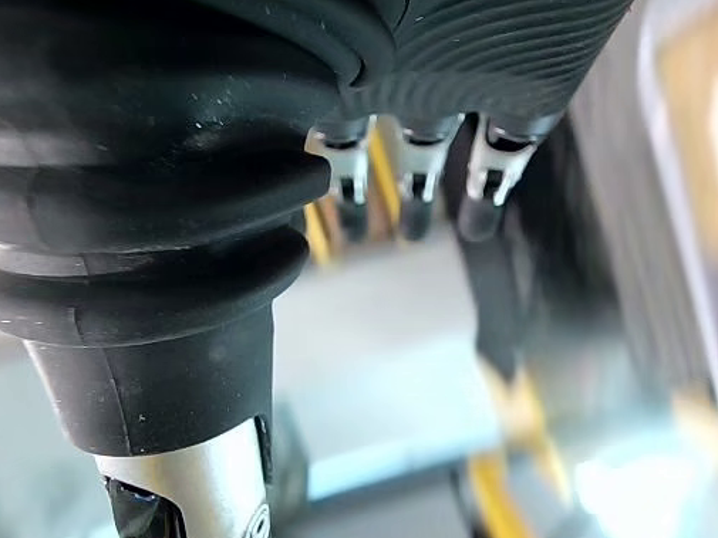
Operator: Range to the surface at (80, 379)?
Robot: 6.8 cm
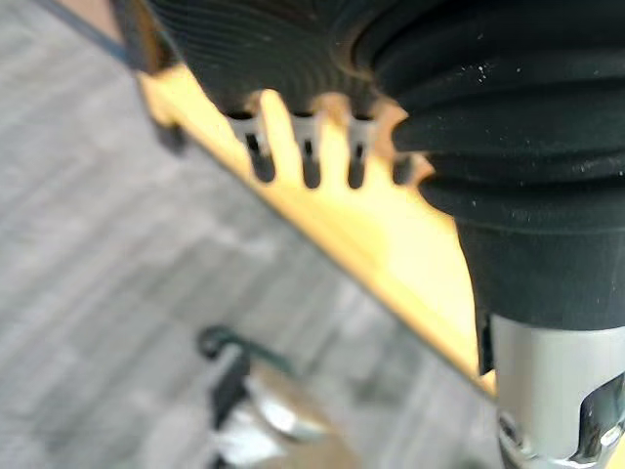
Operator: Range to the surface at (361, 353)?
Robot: 57.7 cm
